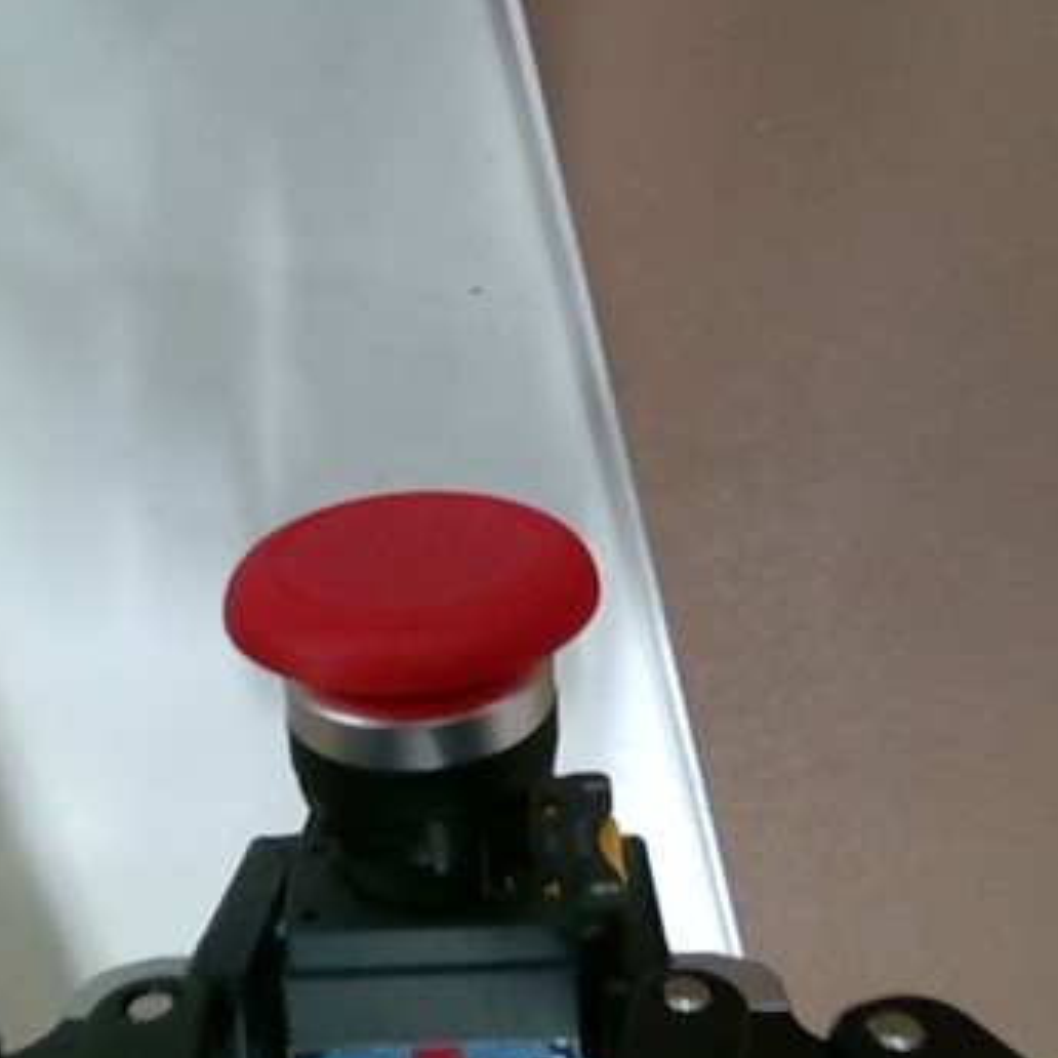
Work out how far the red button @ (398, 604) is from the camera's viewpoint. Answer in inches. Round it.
About 5 inches from the camera.
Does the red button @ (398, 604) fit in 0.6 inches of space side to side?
no
